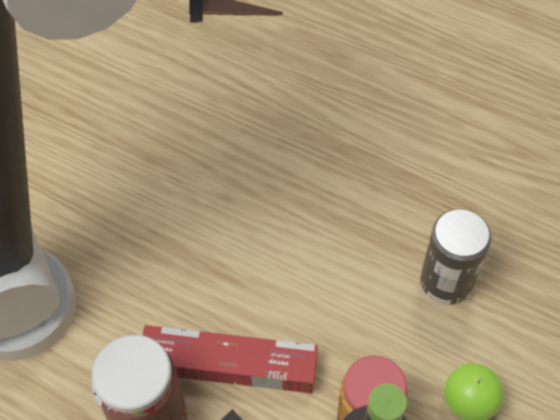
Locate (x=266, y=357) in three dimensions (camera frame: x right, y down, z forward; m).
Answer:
(-0.015, 0.167, 1.041)

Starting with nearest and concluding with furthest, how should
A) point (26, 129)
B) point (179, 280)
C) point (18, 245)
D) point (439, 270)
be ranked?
point (18, 245) < point (439, 270) < point (179, 280) < point (26, 129)

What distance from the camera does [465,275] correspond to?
40.95 inches

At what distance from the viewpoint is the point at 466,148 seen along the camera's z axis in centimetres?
122.9

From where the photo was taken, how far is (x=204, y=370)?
103.4 centimetres

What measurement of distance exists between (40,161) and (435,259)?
1.780 feet

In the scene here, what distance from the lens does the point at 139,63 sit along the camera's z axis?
1312 mm

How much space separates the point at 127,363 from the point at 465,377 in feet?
1.20

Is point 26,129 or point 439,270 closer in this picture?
point 439,270

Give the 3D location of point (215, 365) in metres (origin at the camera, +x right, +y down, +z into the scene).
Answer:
(-0.073, 0.175, 1.037)

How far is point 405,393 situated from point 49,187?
0.55 meters

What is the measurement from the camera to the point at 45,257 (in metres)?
1.11

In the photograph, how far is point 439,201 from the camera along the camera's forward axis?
1.19m

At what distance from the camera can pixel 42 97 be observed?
1.28 metres

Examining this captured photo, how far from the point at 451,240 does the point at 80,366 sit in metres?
0.45

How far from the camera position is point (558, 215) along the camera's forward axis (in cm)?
117.3

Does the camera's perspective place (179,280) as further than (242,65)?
No
